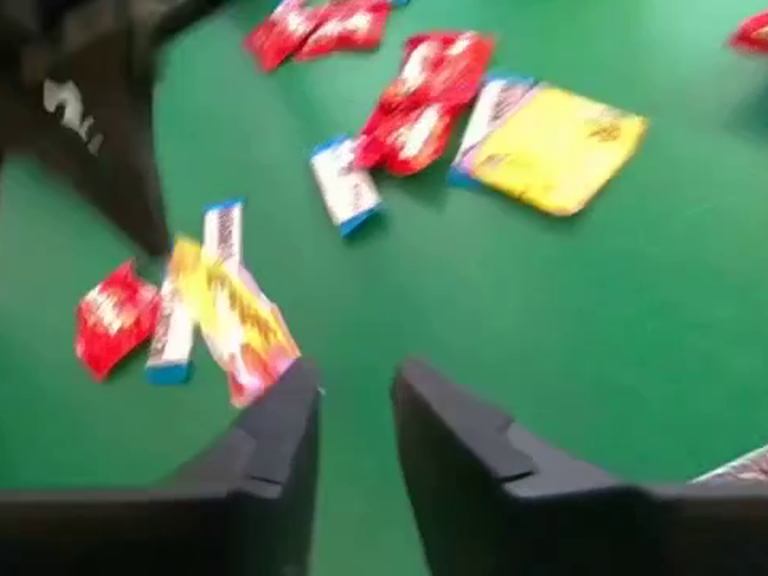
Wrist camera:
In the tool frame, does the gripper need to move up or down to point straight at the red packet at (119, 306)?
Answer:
You'd move down.
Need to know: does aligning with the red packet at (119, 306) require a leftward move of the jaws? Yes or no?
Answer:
yes
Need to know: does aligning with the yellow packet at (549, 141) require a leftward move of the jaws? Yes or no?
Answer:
no
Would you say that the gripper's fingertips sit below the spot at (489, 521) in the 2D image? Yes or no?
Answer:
No.
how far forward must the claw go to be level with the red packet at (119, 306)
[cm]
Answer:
25.6cm ahead.
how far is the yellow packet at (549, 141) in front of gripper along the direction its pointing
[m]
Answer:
The yellow packet at (549, 141) is 0.225m ahead.
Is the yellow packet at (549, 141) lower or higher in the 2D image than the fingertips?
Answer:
The yellow packet at (549, 141) is higher in the 2D image.
